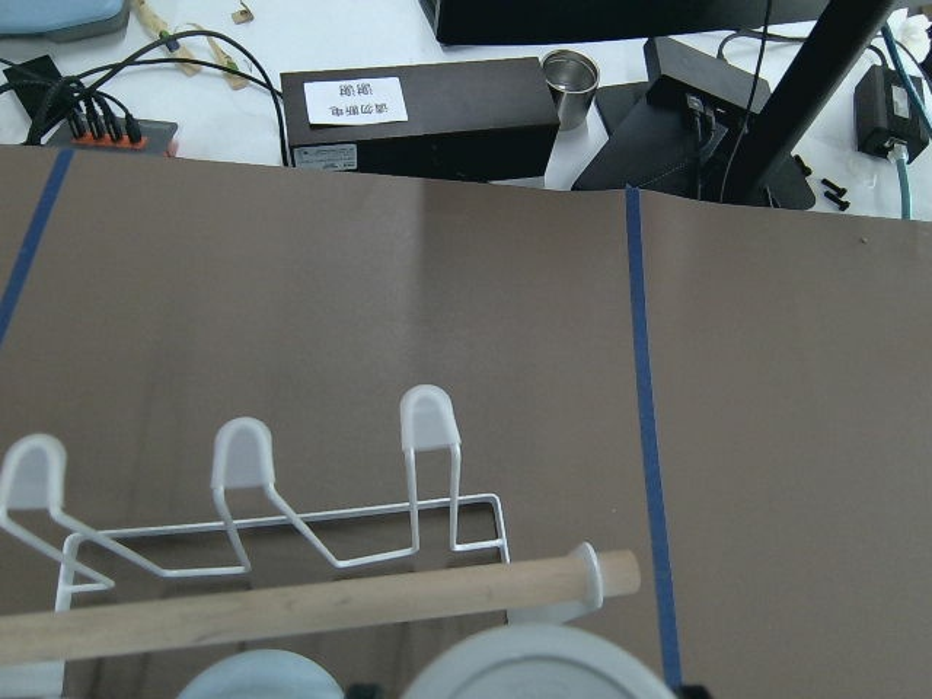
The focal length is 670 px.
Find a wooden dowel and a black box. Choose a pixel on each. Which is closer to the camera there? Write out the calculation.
Wooden dowel: pixel (137, 626), depth ≈ 18.6 cm
Black box: pixel (484, 123), depth ≈ 55.9 cm
Depths: 18.6 < 55.9
Closer to the camera: wooden dowel
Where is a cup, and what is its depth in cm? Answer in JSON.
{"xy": [571, 73], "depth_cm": 60.9}
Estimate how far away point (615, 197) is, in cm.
49.0
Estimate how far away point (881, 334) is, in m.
0.467
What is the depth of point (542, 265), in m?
0.461
